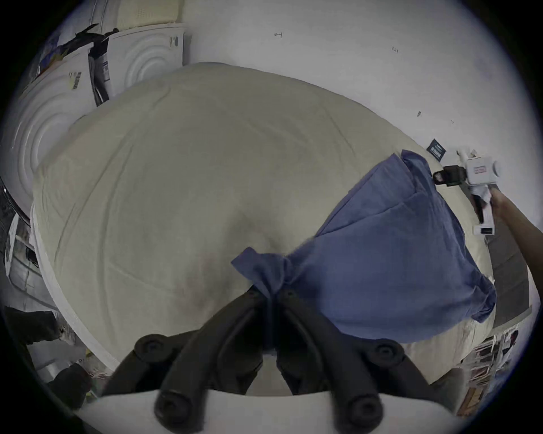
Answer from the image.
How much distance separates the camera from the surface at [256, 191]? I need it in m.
Close to 0.166 m.
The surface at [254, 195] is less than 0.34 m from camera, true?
yep
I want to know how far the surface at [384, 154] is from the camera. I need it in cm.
It's about 31.4 cm away.
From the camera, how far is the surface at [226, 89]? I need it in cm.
32.6 cm.
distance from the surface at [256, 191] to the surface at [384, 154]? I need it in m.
Roughly 0.353 m.
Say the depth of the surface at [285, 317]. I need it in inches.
I'd say 3.0 in.
